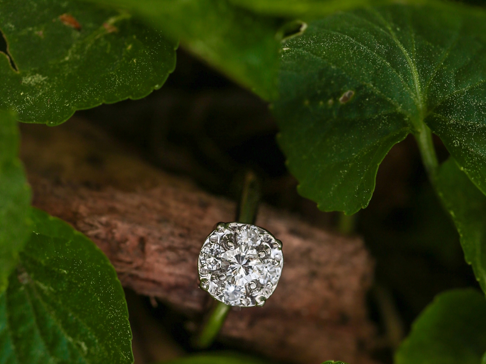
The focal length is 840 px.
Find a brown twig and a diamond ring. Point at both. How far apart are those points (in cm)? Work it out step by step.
Brown twig: pixel (176, 235), depth ≈ 8.9 cm
Diamond ring: pixel (240, 264), depth ≈ 8.1 cm
Difference in the image plane ≈ 0.8 cm
Depth difference = 8.9 - 8.1 = 0.8 cm
Total distance = sqrt(difference in the image plane^2 + depth difference^2) = sqrt(0.8^2 + 0.8^2) = 1.1 cm
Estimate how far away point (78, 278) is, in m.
0.077
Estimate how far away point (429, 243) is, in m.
0.112
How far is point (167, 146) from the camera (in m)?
0.107
